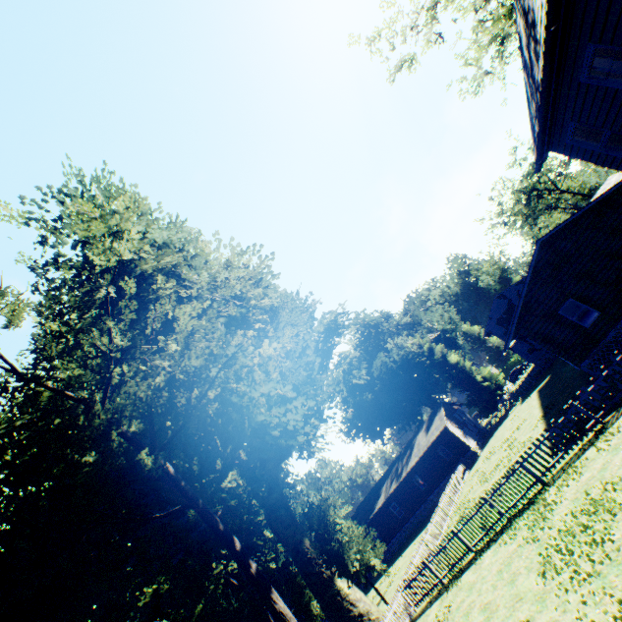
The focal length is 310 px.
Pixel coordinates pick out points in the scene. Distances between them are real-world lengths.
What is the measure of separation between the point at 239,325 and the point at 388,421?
33218 mm

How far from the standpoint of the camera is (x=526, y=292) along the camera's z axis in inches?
758

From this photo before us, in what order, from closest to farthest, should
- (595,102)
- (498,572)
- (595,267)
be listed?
(595,102)
(498,572)
(595,267)

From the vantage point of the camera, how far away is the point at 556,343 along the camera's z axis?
18308 mm

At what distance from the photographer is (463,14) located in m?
21.5

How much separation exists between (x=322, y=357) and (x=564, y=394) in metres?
23.1

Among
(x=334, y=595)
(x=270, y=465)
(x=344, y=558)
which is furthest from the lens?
(x=270, y=465)

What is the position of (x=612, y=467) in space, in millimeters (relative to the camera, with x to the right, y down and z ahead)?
(9697, 5020, 10103)

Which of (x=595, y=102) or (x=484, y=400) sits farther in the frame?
(x=484, y=400)

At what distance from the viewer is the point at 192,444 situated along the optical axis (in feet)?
49.7

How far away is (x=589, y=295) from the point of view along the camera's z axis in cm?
1763

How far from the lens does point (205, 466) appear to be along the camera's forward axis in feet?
54.2

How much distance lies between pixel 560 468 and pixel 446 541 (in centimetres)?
679

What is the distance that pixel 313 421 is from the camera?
906 inches

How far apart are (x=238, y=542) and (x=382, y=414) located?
4363 centimetres

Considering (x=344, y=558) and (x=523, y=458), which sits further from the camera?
(x=344, y=558)

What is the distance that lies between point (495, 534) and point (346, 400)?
147ft

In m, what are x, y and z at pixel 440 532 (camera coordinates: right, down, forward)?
(9.52, 16.21, 23.03)

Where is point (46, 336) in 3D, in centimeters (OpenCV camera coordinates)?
(-887, 86, 1054)

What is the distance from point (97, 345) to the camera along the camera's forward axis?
1112 cm

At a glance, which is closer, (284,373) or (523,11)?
(523,11)

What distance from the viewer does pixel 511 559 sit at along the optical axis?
11.6 m

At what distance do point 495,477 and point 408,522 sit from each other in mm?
21291
